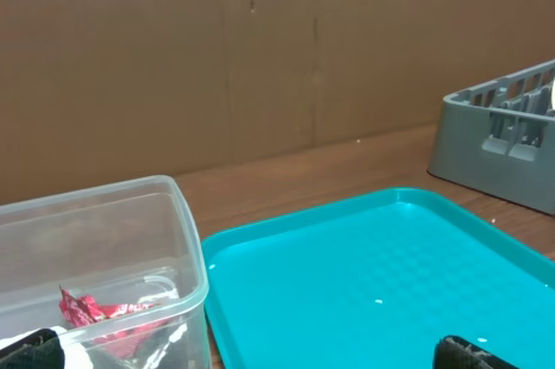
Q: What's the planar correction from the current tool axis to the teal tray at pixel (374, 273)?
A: right: 12.1 cm / down: 14.1 cm
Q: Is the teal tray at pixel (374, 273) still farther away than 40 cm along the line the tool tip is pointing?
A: no
